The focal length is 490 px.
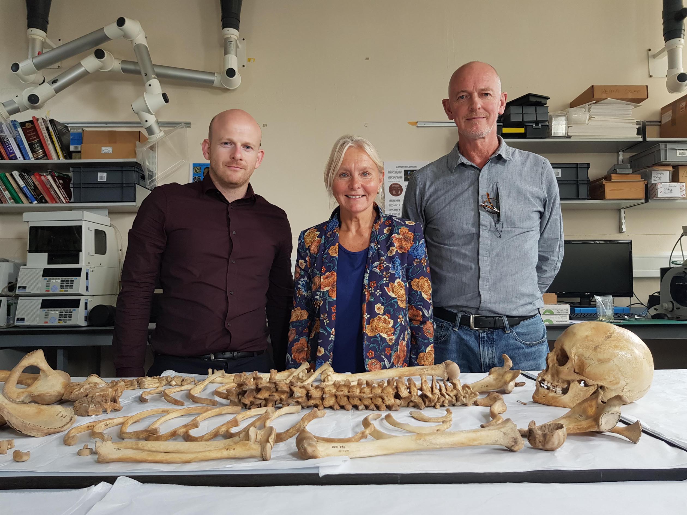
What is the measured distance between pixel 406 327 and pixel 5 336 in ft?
9.30

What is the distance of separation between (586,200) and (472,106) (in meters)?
2.13

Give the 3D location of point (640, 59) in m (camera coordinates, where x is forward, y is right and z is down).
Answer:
(3.99, 2.42, -1.62)

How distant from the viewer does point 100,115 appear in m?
4.00

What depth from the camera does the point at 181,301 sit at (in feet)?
6.54

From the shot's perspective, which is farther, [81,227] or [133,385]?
[81,227]

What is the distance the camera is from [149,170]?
3.90 metres

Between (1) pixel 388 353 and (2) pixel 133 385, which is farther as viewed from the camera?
(1) pixel 388 353

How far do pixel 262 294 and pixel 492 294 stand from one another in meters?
0.93

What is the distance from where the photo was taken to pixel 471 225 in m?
1.95

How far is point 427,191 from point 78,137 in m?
3.08

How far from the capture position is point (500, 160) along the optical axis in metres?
2.01

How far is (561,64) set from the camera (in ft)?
13.1

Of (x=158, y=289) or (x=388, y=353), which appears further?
(x=158, y=289)

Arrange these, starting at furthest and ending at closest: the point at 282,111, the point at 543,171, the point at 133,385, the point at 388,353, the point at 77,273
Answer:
the point at 282,111
the point at 77,273
the point at 543,171
the point at 388,353
the point at 133,385

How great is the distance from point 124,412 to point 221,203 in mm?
1161

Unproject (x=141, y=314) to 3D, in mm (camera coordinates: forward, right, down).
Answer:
(2029, -838, 237)

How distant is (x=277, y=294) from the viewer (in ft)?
7.12

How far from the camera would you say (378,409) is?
1.09 metres

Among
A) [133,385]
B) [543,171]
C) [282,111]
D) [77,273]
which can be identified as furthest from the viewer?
[282,111]

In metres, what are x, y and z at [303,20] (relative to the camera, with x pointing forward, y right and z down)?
(4.03, -0.33, -1.95)

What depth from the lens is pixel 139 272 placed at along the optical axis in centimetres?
201

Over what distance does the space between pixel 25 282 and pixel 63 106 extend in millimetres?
1572
